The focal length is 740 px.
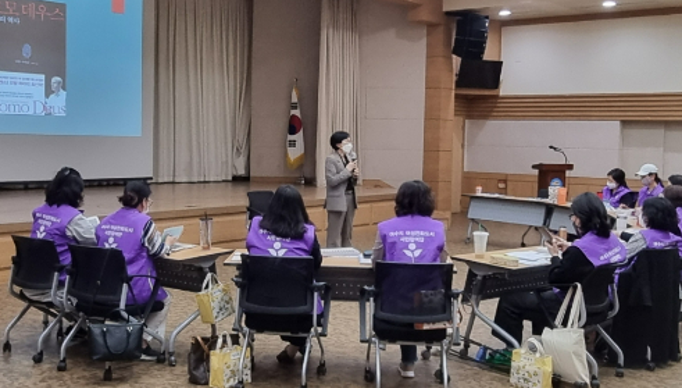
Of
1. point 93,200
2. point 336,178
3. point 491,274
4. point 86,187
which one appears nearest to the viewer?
point 491,274

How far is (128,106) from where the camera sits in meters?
11.0

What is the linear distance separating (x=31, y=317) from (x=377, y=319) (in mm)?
3156

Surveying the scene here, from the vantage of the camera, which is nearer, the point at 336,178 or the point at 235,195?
the point at 336,178

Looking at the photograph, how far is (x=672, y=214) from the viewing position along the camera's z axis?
15.9 feet

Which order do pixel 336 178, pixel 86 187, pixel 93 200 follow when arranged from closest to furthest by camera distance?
pixel 336 178 → pixel 93 200 → pixel 86 187

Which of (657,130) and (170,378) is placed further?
(657,130)

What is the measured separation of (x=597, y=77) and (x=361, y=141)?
417 cm

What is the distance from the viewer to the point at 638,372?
15.3 ft

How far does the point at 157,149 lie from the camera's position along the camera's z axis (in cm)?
1258

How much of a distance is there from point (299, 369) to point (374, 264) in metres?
1.04

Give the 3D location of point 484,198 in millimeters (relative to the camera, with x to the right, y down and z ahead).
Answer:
(1854, 53, 9495)

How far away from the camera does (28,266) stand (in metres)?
4.73

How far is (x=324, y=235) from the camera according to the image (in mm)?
10238

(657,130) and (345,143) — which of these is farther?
(657,130)

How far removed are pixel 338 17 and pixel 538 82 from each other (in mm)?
3772

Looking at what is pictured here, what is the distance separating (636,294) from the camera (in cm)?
457

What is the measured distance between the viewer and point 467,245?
9870 millimetres

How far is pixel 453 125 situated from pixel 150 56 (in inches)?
210

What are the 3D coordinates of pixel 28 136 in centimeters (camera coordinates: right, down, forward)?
(-418, -77, 997)

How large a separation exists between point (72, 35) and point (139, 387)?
7255mm

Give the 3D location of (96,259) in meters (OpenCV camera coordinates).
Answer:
(-1.42, 0.38, 4.35)

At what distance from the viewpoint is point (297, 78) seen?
13.1m
